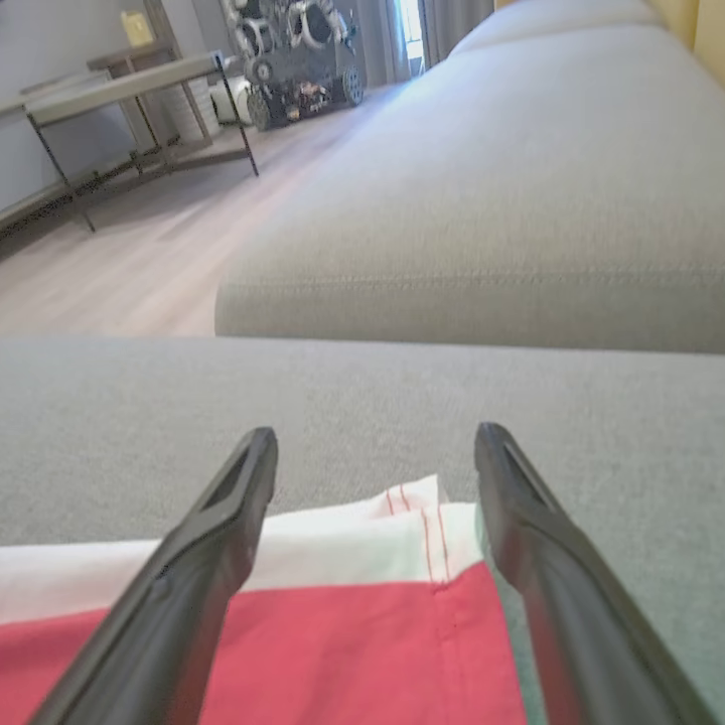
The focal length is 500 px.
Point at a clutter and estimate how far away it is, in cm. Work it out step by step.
Location: (297, 51)
Edge pixels: (243, 66), (354, 42)
Apparent size = √((354 - 243)² + (66 - 42)²) = 114 px
True size ≈ 67.0 cm
Depth = focal length · true size / apparent size = 500 · 67.0 / 114 = 293.9 cm
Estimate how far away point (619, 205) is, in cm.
39.2
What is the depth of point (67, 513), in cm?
21.6
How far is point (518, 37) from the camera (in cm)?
129.1
